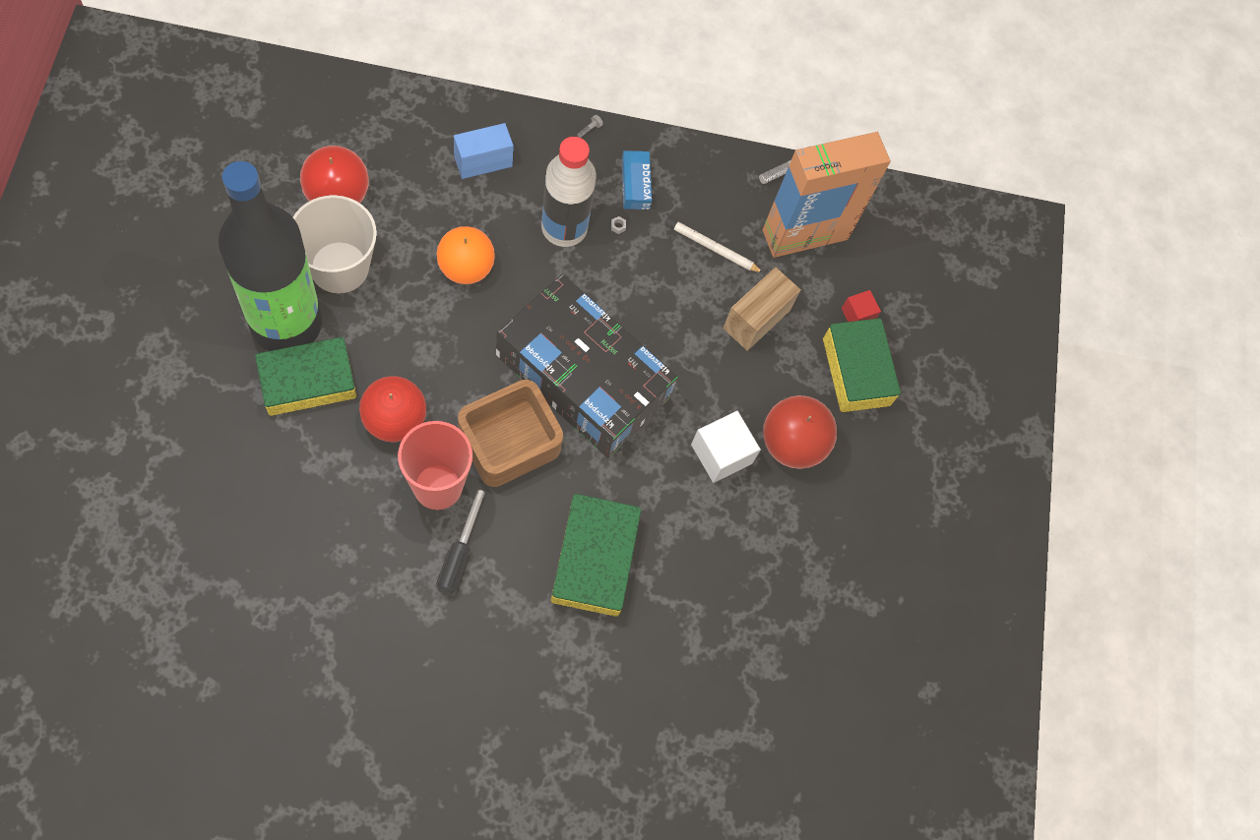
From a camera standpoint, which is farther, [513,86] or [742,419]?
[513,86]

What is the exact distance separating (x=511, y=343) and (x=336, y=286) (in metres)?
0.205

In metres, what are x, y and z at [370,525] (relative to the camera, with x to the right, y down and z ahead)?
(-0.265, 0.108, 1.366)

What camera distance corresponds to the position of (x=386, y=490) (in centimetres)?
138.1

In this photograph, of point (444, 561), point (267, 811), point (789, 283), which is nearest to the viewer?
point (267, 811)

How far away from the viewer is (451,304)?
4.798ft

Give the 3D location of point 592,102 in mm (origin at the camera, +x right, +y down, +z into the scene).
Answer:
(-66, -550, 2316)

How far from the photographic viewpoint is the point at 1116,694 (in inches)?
80.51

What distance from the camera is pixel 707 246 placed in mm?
1515

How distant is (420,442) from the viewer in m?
1.331

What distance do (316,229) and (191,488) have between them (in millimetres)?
305

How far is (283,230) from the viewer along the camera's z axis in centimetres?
123.6

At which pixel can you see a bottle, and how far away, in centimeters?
(267, 265), 124.2 centimeters

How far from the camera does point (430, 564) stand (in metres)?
1.359

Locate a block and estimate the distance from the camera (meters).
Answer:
[860, 307], 1.484 meters

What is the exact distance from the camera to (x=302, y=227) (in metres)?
1.413

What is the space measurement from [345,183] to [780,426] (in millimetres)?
531

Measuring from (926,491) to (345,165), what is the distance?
2.354 ft

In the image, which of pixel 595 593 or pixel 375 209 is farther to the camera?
pixel 375 209
